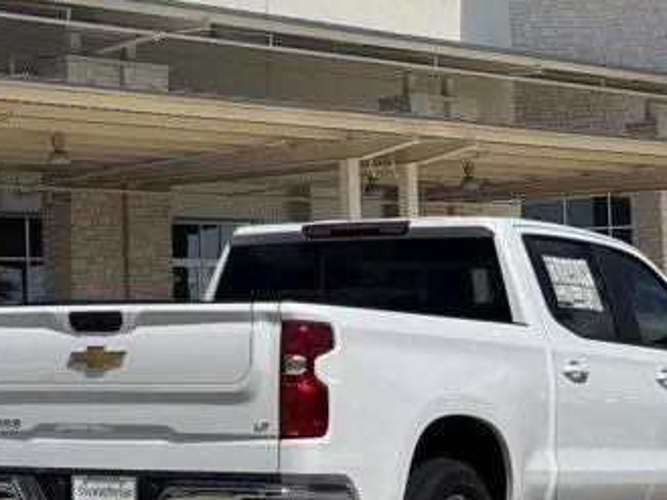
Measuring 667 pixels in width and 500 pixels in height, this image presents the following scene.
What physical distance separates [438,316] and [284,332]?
987 mm

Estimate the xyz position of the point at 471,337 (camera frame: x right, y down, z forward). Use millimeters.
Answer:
(611, 386, 6538)

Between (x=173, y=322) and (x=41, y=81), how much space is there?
11.8 m

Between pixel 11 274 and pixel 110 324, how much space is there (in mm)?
21384

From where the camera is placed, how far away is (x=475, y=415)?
6.42 m

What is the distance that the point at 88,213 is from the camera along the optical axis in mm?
26385

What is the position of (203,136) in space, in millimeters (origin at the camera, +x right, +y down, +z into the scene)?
(-1868, -1633, 21462)

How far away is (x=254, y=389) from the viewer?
581 centimetres

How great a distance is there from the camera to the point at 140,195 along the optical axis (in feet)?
88.2

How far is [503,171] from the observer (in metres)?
27.8

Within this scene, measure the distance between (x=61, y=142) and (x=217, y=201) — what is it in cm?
837

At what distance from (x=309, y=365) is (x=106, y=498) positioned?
3.59 feet

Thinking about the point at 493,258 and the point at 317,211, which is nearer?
the point at 493,258

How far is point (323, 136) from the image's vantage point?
21.4m

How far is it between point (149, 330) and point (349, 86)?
23657mm

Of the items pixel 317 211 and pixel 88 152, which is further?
pixel 317 211

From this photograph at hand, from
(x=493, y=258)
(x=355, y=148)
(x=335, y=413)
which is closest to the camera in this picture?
(x=335, y=413)

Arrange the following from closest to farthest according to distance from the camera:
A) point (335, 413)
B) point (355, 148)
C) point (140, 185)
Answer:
point (335, 413), point (355, 148), point (140, 185)

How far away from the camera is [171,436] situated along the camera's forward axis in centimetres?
601

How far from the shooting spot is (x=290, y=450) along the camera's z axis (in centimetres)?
576

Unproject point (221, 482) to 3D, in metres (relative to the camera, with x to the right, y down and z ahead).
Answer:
(-0.44, 0.93, 5.87)

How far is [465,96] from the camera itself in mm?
30734

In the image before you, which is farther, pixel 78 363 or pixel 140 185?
pixel 140 185
